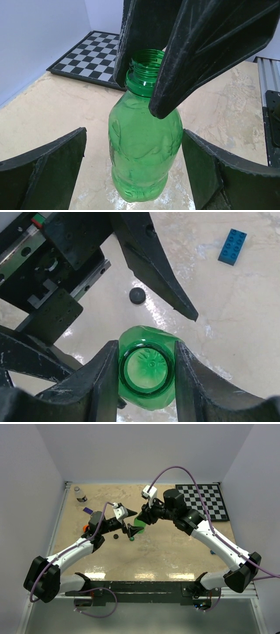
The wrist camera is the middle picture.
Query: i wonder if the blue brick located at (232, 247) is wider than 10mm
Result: yes
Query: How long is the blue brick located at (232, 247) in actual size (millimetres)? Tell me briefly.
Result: around 68mm
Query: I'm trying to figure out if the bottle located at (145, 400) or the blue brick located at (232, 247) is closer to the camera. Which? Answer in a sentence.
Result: Pretty sure it's the bottle.
